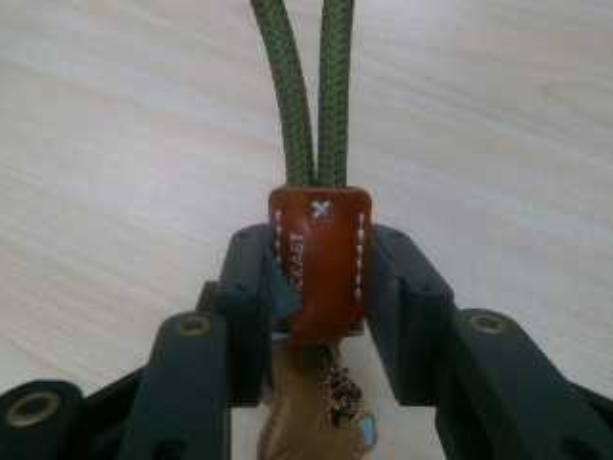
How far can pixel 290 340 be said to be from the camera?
9.1 cm

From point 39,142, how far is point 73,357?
10.3 centimetres

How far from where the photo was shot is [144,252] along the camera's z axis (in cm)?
17.1

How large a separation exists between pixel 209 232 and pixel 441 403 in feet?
0.40

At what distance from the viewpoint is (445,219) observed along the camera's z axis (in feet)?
0.56

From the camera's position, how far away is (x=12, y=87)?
199 mm

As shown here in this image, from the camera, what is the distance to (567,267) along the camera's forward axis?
164 millimetres

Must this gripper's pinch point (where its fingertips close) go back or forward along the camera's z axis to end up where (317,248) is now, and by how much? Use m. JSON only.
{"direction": "back", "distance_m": 0.023}

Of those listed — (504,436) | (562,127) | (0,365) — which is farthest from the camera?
(562,127)

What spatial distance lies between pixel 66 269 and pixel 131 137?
0.216ft

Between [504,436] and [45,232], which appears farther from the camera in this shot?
[45,232]

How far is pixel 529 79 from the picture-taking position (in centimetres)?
18.7

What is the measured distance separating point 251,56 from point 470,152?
109 millimetres

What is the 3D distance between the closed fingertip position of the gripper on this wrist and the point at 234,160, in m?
0.09

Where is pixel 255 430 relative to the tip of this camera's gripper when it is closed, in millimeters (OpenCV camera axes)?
(-20, 66, 37)

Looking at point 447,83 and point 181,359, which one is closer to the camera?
point 181,359

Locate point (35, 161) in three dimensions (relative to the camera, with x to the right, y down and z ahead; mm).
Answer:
(-127, -32, 185)

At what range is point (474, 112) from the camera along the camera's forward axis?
0.18m

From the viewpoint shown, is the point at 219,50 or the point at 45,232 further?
the point at 219,50

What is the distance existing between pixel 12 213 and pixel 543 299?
0.22 meters

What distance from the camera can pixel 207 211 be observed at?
17.5 cm

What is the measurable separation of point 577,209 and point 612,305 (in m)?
0.04

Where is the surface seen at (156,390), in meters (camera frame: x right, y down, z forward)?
(-0.020, 0.021, 0.054)

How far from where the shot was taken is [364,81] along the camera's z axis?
0.625ft

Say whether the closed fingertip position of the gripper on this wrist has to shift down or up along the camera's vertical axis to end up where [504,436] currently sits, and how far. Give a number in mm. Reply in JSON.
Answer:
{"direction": "down", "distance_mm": 19}

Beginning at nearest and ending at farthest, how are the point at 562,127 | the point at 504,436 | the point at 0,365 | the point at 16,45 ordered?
the point at 504,436
the point at 0,365
the point at 562,127
the point at 16,45

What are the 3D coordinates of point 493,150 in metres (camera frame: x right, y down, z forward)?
(0.077, -0.033, 0.178)
